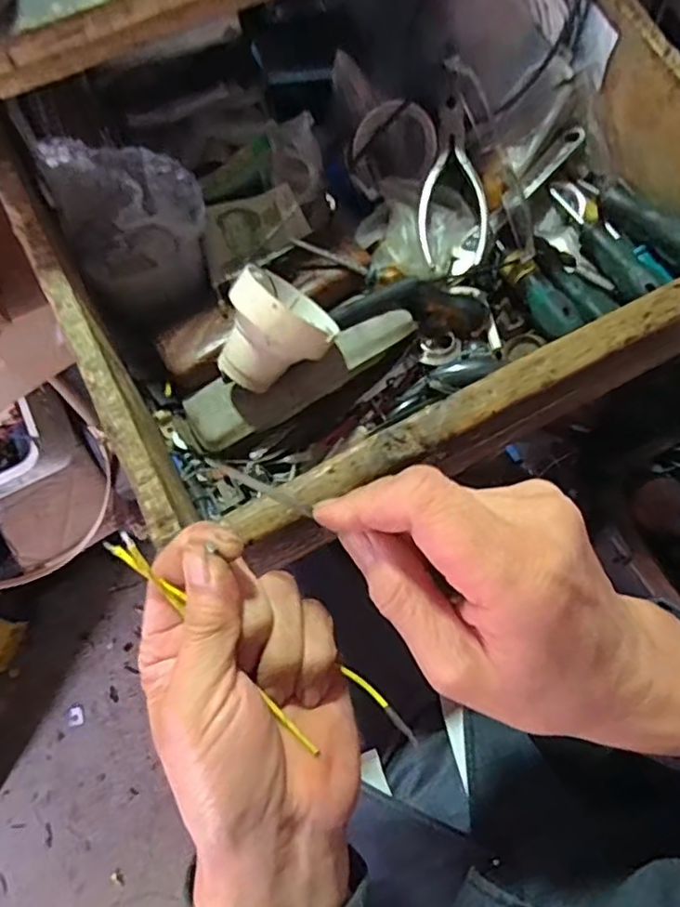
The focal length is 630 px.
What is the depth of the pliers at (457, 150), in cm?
42.8
